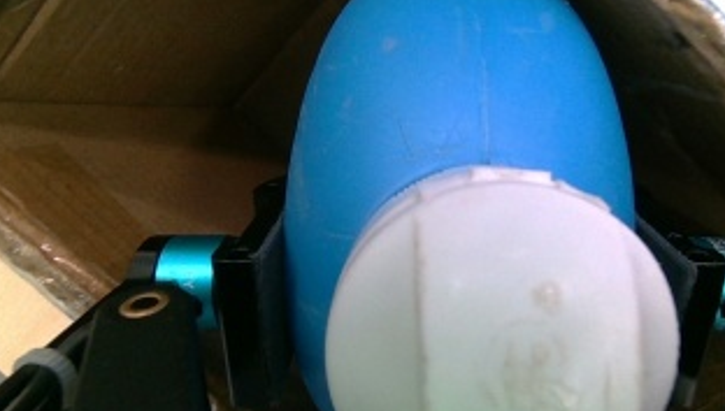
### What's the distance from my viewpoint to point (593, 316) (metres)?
0.052

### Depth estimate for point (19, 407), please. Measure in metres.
0.066

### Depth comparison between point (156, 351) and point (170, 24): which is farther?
point (170, 24)

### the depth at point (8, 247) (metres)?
0.088

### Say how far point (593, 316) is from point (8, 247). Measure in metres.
0.090

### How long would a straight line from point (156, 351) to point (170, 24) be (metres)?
0.107

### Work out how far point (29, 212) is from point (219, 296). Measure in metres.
0.042

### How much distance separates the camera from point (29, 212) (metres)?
0.094

